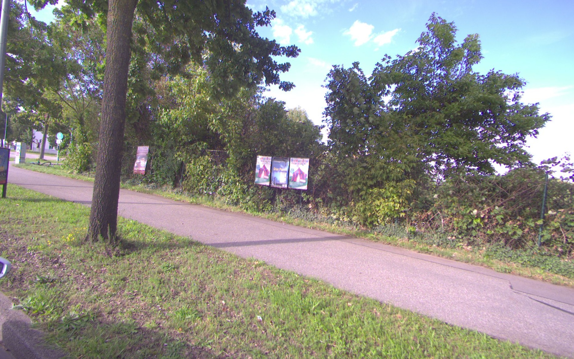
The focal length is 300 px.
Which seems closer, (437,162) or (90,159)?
(437,162)

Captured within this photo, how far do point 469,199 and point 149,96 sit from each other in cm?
815

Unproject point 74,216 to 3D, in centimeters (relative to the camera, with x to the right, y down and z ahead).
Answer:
(-451, 58, 623)

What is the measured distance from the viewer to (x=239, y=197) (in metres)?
9.73

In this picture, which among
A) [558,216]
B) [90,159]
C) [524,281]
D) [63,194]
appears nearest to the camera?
[524,281]

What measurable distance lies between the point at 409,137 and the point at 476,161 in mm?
2387

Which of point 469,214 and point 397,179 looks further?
point 397,179

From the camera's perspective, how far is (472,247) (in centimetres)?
628

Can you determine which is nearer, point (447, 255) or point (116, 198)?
point (116, 198)

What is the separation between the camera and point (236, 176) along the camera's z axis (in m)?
9.56

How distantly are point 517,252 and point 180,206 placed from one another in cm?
860

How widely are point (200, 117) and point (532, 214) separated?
9588 mm

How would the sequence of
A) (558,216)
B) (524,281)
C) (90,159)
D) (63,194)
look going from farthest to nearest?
(90,159)
(63,194)
(558,216)
(524,281)

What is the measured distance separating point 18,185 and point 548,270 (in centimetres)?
1542

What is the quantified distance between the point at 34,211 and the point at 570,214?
1106 centimetres

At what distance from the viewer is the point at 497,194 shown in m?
6.44

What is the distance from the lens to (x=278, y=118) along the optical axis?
9.50 m

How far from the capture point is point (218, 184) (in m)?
10.2

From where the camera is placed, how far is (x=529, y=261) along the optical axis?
5.66 meters

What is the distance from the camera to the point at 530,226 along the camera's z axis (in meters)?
5.81

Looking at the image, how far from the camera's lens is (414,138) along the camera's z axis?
26.2ft

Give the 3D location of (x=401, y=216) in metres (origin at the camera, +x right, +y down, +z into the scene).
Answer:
(2.81, 0.70, 7.28)

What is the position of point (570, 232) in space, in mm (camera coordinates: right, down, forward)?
(5309, 813, 5540)
